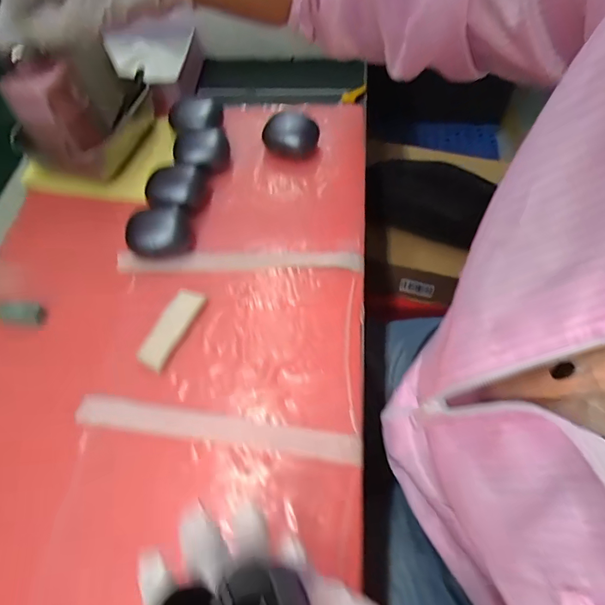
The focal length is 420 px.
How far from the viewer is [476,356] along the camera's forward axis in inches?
8.16

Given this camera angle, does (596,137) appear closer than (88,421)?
Yes

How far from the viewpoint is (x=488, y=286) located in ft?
0.67

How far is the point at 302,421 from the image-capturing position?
12.08 inches

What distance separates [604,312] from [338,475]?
0.19 meters

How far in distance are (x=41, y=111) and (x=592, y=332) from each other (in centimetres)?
44.4

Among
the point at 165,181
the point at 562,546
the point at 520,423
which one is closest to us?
the point at 562,546

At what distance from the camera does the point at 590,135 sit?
0.579 ft

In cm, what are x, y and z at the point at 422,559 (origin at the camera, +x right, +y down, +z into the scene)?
(10.6, 22.8, 37.6)

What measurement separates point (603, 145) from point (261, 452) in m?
0.26

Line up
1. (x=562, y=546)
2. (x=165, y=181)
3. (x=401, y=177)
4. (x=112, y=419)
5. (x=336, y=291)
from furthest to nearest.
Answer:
1. (x=401, y=177)
2. (x=165, y=181)
3. (x=336, y=291)
4. (x=112, y=419)
5. (x=562, y=546)

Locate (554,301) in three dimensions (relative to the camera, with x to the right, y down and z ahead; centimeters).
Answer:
(11.8, 0.0, 19.8)

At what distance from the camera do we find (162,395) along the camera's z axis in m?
0.32

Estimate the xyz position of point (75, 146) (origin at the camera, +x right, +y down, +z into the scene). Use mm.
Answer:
(-213, -146, 398)

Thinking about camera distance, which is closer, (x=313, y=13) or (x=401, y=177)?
(x=313, y=13)

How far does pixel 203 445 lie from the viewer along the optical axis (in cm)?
30.0

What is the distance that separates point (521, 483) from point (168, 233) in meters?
0.32

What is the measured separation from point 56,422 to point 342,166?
1.141 feet

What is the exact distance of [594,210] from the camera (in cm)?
18.6

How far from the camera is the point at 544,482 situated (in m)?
0.18

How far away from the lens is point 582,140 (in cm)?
17.8

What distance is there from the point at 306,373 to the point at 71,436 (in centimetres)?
17.8

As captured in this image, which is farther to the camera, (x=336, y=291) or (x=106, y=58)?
(x=106, y=58)
